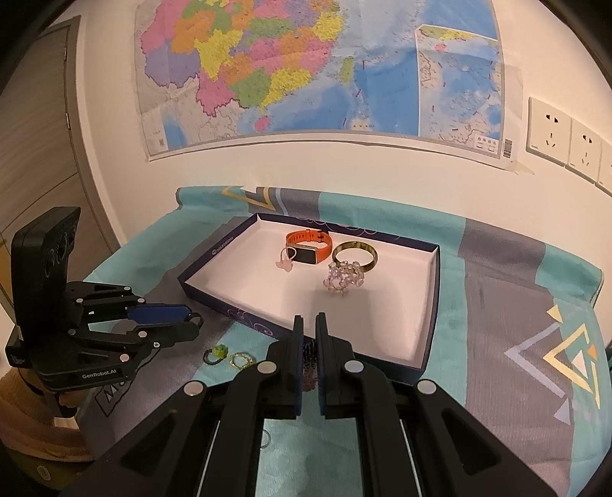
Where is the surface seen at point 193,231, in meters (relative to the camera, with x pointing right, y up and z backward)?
(-0.234, 0.067, -0.435)

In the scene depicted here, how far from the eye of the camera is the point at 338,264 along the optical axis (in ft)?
0.962

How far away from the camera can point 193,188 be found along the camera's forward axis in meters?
0.549

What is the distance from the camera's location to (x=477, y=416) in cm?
13.3

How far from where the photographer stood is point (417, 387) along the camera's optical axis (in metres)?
0.065

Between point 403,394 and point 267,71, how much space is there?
0.468 metres

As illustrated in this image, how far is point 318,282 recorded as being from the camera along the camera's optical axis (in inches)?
11.42

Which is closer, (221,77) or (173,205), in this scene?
(221,77)

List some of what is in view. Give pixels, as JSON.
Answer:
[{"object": "bracelet", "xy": [309, 359]}]

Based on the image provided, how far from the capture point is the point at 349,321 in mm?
241

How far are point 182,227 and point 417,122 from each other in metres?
0.492

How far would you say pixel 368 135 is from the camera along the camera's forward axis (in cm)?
32.0

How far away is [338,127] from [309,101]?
0.069 m

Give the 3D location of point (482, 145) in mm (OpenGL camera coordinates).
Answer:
(258, 175, -239)

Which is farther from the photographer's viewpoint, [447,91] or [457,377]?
[447,91]

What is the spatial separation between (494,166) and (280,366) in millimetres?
384

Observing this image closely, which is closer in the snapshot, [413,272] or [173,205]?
[413,272]

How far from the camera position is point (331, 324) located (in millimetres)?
241
